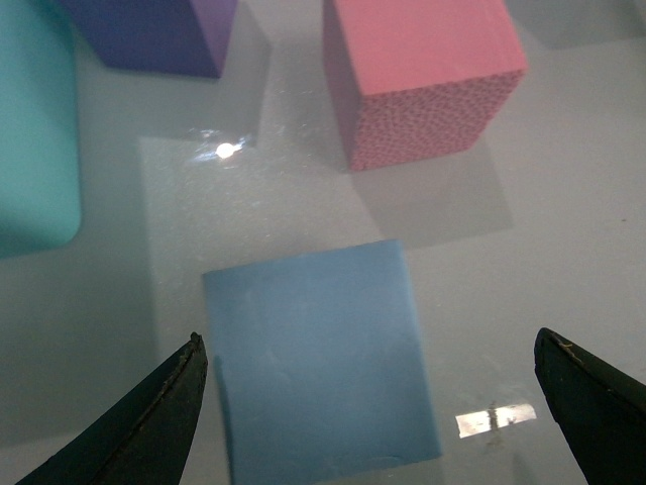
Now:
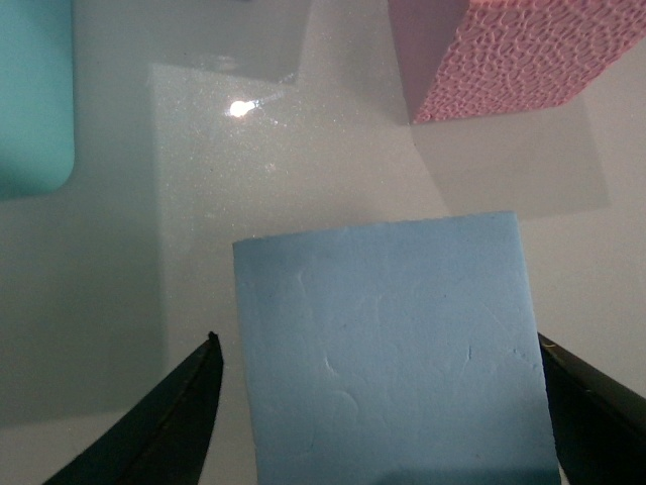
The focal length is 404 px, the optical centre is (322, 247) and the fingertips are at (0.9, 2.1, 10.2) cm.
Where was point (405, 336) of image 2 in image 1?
[324, 331]
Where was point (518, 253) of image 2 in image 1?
[402, 268]
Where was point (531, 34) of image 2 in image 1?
[416, 109]
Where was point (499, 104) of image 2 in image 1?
[415, 153]
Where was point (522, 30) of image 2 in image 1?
[408, 107]
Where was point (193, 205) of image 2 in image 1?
[176, 248]
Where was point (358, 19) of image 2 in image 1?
[304, 92]
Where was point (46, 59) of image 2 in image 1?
[58, 144]
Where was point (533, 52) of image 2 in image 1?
[424, 118]
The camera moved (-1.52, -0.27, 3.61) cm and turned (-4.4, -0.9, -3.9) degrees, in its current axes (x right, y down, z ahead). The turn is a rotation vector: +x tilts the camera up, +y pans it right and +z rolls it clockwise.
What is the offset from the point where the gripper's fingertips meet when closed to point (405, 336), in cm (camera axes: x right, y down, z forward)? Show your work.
Match in image 1: (324, 331)
Lens distortion: small
Without the rotation = (324, 331) rotated by (4.4, 0.9, 3.9) degrees = (326, 299)
Parallax in x = 326 − 405 = -79 px
Pixels from centre = 326 − 322 = 4 px
Depth = (focal length × move right − pixels from centre × move ahead) / parallax = (404 × (-1.52) − 4 × 3.61) / (-79) = (-614.08 − 14.44) / (-79) = -628.52 / (-79) = 8.0 cm
Right of the camera = (x − centre x) × depth / focal length = (405 − 322) × 8.0 / 404 = 1.6 cm
Down from the camera = (y − centre y) × depth / focal length = (336 − 247) × 8.0 / 404 = 1.8 cm
Offset = (right, down, depth) − fingertips = (1.6, 1.8, 8.0) − (0.9, 2.1, 10.2) = (0.7, -0.3, -2.2) cm
Would the fingertips close on that exact spot? maybe
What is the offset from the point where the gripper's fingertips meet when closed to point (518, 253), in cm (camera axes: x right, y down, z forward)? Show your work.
Match in image 1: (402, 268)
Lens distortion: small
Without the rotation = (402, 268) rotated by (4.4, 0.9, 3.9) degrees = (408, 243)
Parallax in x = 408 − 518 = -110 px
Pixels from centre = 408 − 322 = 86 px
Depth = (focal length × move right − pixels from centre × move ahead) / parallax = (404 × (-1.52) − 86 × 3.61) / (-110) = (-614.08 − 310.46) / (-110) = -924.54 / (-110) = 8.4 cm
Right of the camera = (x − centre x) × depth / focal length = (518 − 322) × 8.4 / 404 = 4.1 cm
Down from the camera = (y − centre y) × depth / focal length = (253 − 247) × 8.4 / 404 = 0.1 cm
Offset = (right, down, depth) − fingertips = (4.1, 0.1, 8.4) − (0.9, 2.1, 10.2) = (3.2, -2.0, -1.8) cm
Would the fingertips close on that exact spot? no
